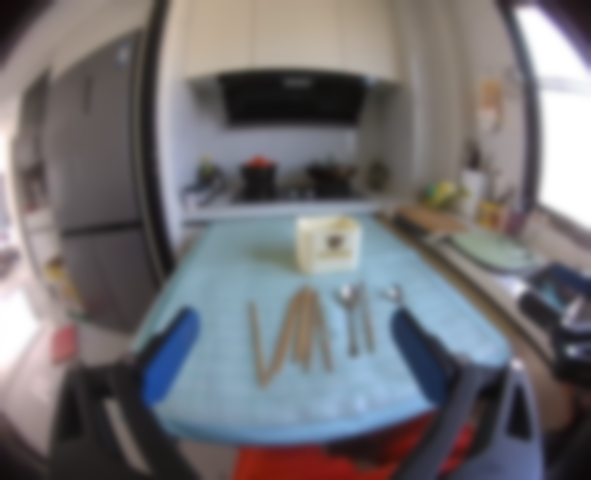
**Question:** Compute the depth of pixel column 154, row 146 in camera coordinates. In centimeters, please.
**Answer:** about 78.4 cm

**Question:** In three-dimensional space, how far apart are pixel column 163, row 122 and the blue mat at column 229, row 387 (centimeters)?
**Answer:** about 99.3 cm

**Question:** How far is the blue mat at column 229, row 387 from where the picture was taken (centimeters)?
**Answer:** about 29.1 cm

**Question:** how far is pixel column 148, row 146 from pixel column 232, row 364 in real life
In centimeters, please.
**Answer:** about 93.3 cm

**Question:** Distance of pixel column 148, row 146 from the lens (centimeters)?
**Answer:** about 77.7 cm

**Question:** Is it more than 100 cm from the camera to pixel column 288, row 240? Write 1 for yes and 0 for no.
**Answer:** 0

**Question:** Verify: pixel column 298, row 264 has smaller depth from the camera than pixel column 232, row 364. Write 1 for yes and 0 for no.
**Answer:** 0

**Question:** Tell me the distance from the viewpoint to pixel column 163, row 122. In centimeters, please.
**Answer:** about 76.2 cm

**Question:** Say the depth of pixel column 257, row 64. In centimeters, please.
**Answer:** about 90.5 cm

